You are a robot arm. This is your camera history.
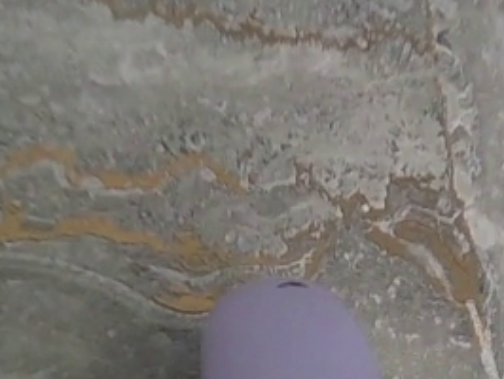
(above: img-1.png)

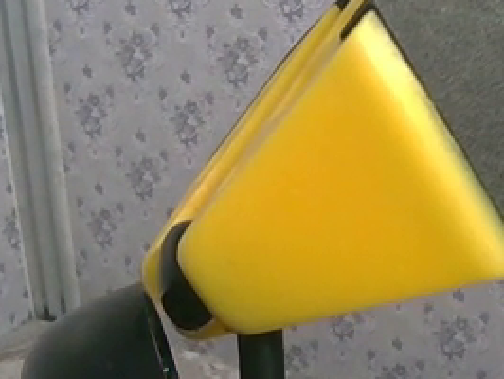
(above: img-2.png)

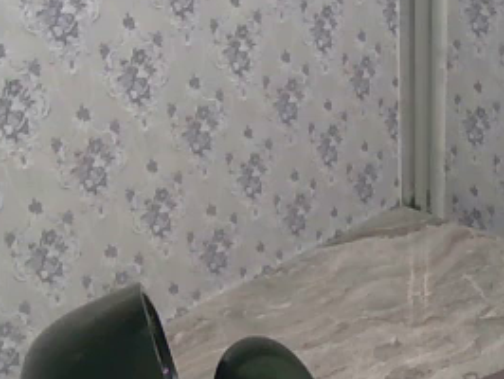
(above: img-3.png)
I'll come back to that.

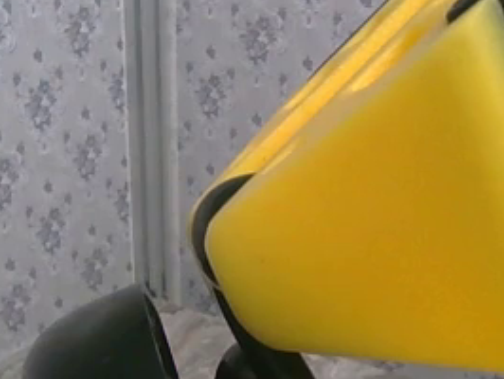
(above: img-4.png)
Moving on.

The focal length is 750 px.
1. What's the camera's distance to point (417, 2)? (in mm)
96 millimetres
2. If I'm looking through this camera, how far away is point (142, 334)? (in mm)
75 millimetres
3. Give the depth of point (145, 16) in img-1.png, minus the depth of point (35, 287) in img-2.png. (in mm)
-757 millimetres
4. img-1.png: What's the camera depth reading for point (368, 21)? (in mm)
159 millimetres
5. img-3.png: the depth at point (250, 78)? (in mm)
756 millimetres
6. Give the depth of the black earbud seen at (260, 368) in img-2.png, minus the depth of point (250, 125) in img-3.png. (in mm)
-674 millimetres
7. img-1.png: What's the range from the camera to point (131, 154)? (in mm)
127 millimetres
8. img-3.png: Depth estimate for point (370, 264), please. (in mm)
785 millimetres
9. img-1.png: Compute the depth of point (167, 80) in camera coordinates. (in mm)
134 millimetres
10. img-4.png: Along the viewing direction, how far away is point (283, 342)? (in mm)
77 millimetres
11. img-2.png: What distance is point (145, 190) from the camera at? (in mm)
831 millimetres
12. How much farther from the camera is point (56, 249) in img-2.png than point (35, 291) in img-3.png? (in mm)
236 millimetres
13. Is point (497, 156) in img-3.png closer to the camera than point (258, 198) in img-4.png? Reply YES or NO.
NO
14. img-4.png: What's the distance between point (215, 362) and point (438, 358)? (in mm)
672 millimetres
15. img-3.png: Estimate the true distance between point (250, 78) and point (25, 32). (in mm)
233 millimetres
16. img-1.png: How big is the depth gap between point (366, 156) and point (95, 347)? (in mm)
34 millimetres
